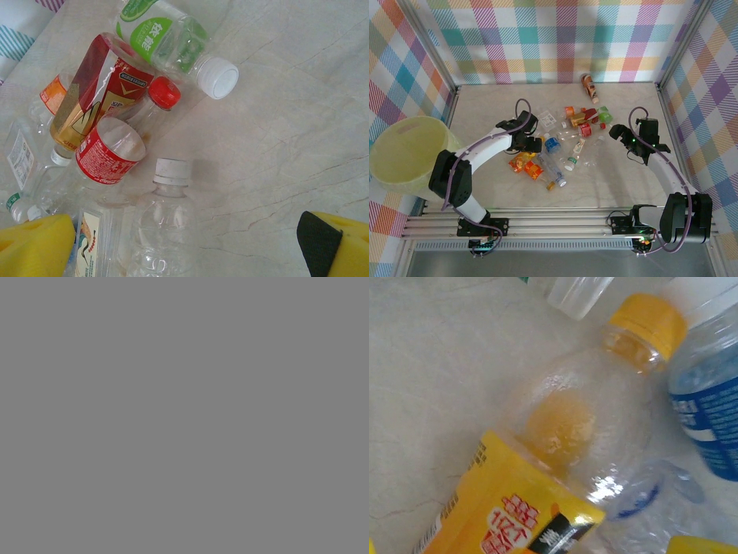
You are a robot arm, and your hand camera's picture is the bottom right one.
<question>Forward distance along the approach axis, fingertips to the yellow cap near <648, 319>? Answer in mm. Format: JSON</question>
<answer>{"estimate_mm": 62}</answer>
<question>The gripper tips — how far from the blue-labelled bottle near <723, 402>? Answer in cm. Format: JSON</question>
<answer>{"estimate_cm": 9.7}</answer>
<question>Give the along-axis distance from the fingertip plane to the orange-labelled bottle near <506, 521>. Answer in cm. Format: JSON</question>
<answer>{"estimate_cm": 2.0}</answer>
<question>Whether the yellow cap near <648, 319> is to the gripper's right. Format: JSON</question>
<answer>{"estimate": true}</answer>
